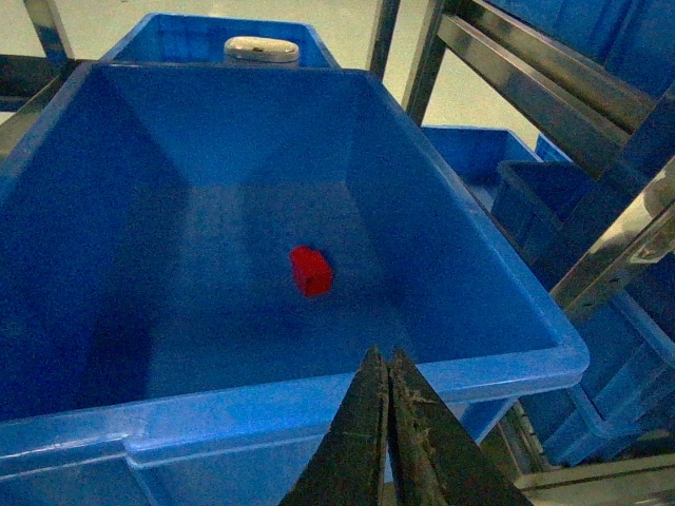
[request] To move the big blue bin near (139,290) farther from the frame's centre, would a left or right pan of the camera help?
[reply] Right
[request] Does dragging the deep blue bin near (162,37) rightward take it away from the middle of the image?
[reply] No
